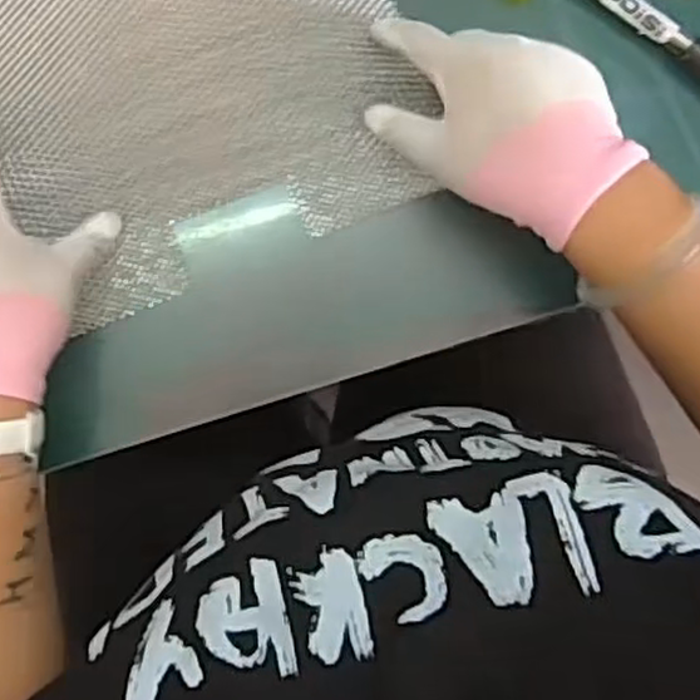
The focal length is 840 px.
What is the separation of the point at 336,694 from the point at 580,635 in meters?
0.078

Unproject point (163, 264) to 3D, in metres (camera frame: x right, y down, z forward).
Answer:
(-0.112, -0.052, 0.486)

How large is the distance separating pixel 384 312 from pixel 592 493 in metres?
0.274

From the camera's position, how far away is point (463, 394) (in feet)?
2.514

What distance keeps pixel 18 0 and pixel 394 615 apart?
410mm

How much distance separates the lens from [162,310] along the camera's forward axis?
57.0 cm

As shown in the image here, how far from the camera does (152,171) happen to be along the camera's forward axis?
1.580 feet

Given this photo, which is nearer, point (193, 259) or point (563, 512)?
point (563, 512)

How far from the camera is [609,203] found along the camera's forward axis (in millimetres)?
416

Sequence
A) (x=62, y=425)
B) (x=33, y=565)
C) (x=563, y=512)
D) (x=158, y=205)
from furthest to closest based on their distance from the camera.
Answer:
(x=62, y=425)
(x=158, y=205)
(x=33, y=565)
(x=563, y=512)

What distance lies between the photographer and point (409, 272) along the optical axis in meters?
0.566

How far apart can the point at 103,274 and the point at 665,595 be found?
31.8 cm

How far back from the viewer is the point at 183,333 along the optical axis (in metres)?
0.575

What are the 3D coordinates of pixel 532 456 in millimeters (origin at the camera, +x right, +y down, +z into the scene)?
(66, 37, 346)

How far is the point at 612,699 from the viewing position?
0.926 feet

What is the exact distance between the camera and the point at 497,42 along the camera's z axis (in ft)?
1.413

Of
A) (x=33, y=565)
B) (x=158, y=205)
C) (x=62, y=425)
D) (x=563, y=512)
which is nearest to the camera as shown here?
(x=563, y=512)

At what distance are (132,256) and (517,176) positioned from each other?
0.218 meters

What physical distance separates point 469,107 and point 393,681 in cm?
27.3

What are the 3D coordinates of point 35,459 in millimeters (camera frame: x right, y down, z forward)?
(-160, 54, 416)

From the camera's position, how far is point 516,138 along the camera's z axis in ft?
1.399

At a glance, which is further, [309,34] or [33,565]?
[309,34]
